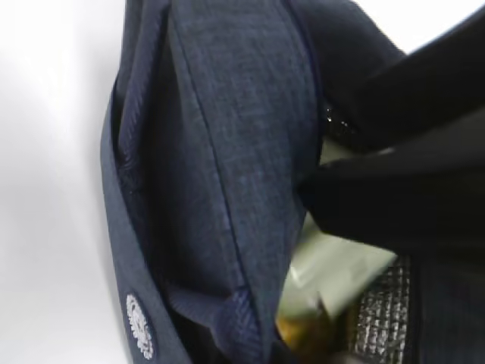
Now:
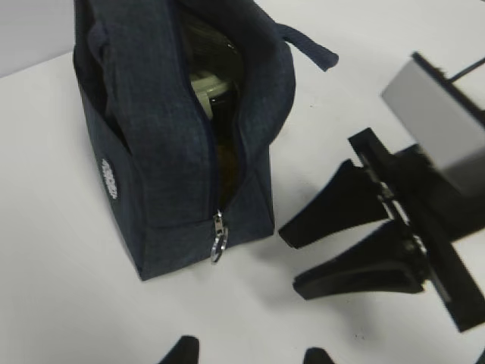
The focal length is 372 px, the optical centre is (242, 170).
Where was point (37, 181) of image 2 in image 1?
[22, 223]
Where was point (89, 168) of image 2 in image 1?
[95, 216]
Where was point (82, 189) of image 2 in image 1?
[83, 250]
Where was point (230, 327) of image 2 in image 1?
out of view
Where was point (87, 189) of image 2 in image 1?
[89, 251]
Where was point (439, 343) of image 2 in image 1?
out of view
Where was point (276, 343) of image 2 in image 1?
out of view
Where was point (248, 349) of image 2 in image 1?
out of view
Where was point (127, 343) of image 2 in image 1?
out of view
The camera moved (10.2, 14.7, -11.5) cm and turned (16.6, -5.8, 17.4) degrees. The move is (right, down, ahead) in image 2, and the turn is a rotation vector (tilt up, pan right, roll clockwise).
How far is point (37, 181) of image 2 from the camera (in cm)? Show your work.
Same point in image 1: (22, 223)
Lens distortion: small
Without the rotation = (22, 223) rotated by (-16.6, 5.8, -17.4) degrees = (92, 398)
Parallax in y = 398 − 181 = 217 px
Pixels from centre = 398 − 170 = 228 px
Depth = (focal length × move down − pixels from centre × move ahead) / parallax = (372 × 14.7 − 228 × (-11.5)) / 217 = (5468.4 − (-2622)) / 217 = 8090.4 / 217 = 37.3 cm
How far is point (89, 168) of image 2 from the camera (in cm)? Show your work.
Same point in image 1: (95, 216)
Lens distortion: small
Without the rotation = (95, 216) rotated by (-16.6, 5.8, -17.4) degrees = (163, 368)
Parallax in y = 368 − 168 = 200 px
Pixels from centre = 368 − 170 = 198 px
Depth = (focal length × move down − pixels from centre × move ahead) / parallax = (372 × 14.7 − 198 × (-11.5)) / 200 = (5468.4 − (-2277)) / 200 = 7745.4 / 200 = 38.7 cm
